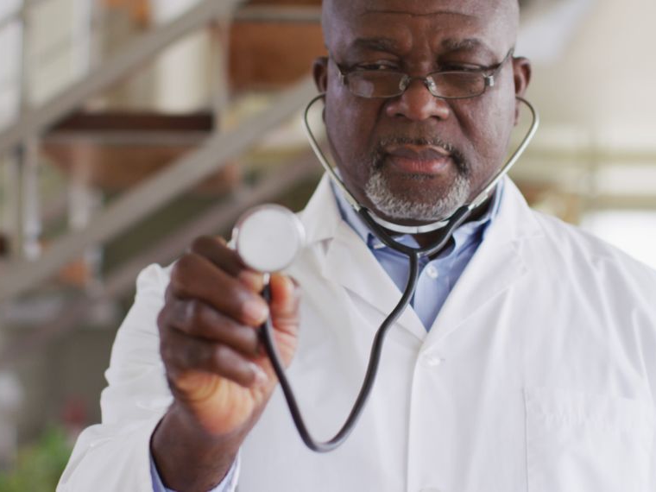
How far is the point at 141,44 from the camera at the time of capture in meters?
1.93

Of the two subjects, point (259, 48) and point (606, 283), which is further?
point (259, 48)

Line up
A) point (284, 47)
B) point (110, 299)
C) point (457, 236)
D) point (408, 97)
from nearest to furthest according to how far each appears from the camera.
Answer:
point (408, 97) < point (457, 236) < point (284, 47) < point (110, 299)

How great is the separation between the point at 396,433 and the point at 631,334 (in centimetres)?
30

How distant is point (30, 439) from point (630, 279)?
6.13 meters

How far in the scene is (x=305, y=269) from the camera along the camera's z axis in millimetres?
1108

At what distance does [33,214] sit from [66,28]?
2.11 meters

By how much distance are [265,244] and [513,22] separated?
1.97 ft

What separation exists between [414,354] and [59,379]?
6.23m

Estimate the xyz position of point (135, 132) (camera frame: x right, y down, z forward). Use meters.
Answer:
(-0.40, -0.23, 1.90)

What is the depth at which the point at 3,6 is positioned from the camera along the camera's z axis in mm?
3753

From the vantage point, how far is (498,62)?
1.01 meters

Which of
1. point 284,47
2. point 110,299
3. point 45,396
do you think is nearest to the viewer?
point 284,47

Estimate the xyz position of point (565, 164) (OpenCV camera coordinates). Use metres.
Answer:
(1.73, -0.59, 6.58)

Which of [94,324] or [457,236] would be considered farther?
[94,324]

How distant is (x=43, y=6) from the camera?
374 cm

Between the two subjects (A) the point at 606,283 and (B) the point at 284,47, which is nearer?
(A) the point at 606,283

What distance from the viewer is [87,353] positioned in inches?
270

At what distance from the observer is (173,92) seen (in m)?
3.33

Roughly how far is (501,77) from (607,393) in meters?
0.37

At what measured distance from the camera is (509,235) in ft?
3.74

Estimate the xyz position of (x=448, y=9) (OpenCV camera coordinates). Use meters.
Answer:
(0.13, -0.25, 0.98)

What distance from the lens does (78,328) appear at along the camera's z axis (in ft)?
22.4
